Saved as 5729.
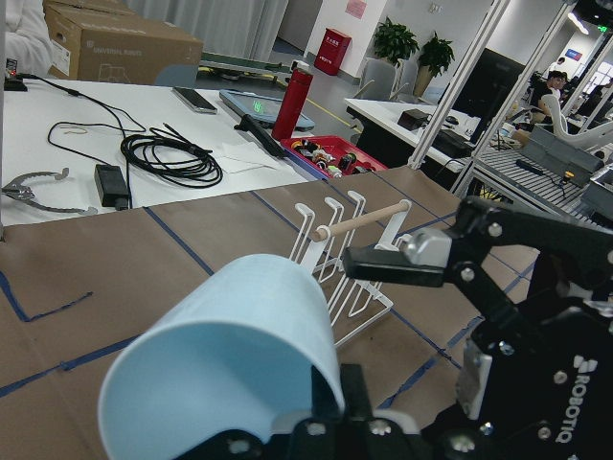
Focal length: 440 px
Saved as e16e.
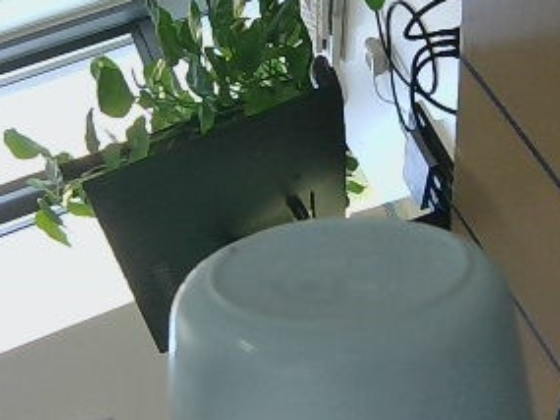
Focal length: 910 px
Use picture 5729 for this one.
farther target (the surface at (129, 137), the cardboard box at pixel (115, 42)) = the cardboard box at pixel (115, 42)
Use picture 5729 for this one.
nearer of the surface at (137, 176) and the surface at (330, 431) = the surface at (330, 431)
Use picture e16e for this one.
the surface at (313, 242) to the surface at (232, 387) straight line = 3.1 centimetres
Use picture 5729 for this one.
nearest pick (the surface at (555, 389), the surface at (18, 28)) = the surface at (555, 389)
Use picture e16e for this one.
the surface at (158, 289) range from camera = 123.4 centimetres
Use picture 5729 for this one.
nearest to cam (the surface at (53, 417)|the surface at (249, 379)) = the surface at (249, 379)
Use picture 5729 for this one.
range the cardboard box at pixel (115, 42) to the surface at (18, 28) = 147.4 centimetres
